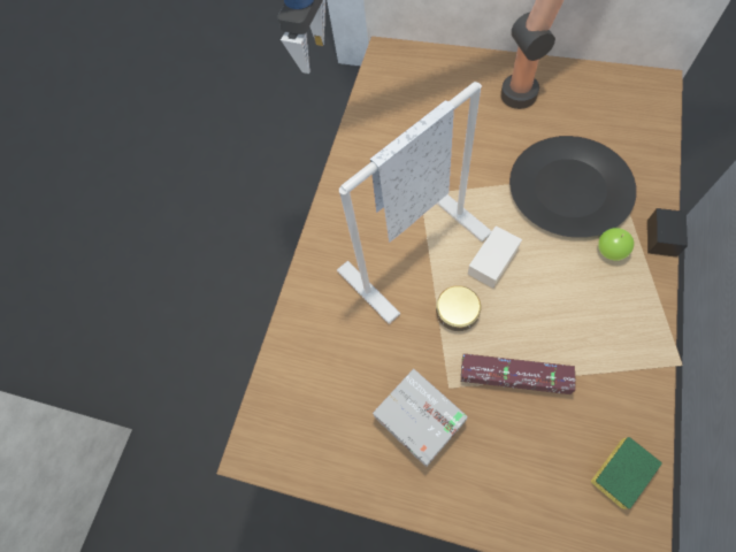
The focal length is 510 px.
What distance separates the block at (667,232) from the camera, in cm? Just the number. 98.9
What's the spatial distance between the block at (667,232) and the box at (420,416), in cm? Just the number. 59.5
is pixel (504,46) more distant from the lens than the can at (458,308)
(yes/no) Yes
